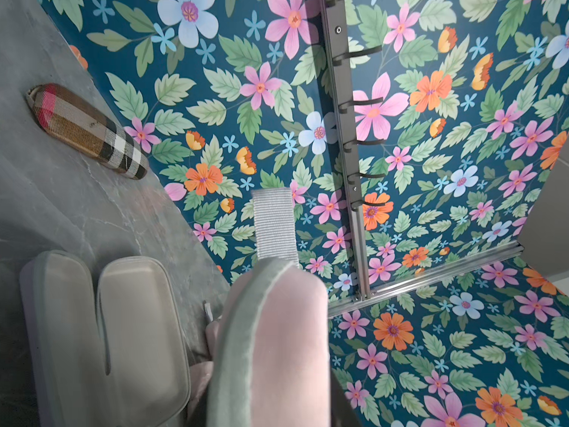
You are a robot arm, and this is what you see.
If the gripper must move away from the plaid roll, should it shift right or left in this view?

right

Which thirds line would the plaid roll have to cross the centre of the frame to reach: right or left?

right

